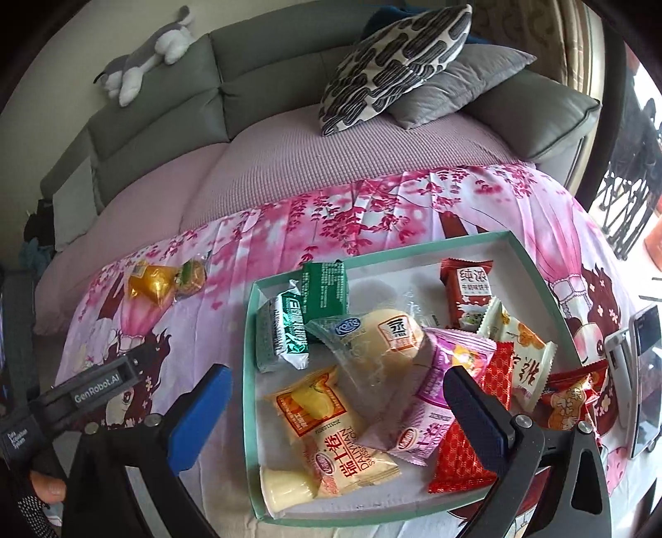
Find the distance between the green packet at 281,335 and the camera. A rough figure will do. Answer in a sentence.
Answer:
From the lens, the green packet at 281,335 is about 19 centimetres away.
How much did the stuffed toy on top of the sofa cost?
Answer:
Can't tell from the photo
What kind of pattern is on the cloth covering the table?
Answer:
It has a pink floral print with illustrated figures on a pale background.
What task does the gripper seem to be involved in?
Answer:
Sorting or picking up packaged snacks
